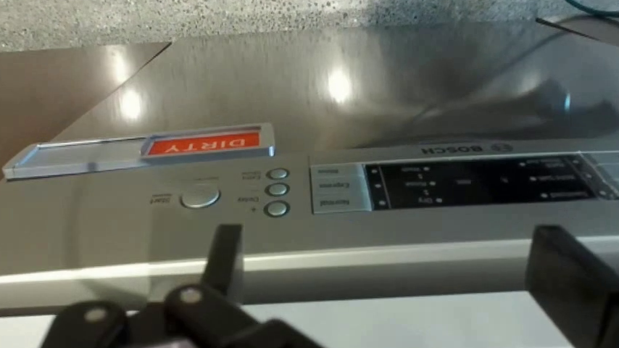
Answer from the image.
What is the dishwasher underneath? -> The dishwasher is under a speckled grey countertop.
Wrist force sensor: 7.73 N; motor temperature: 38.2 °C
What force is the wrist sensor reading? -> The wrist force sensor reads 7.73 N.
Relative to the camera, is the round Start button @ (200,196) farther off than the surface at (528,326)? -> Yep
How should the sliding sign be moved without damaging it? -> Push it gently sideways along its length rather than prying it up.
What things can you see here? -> Dishwasher, control panel, buttons, sliding sign, speckled countertop, black gripper
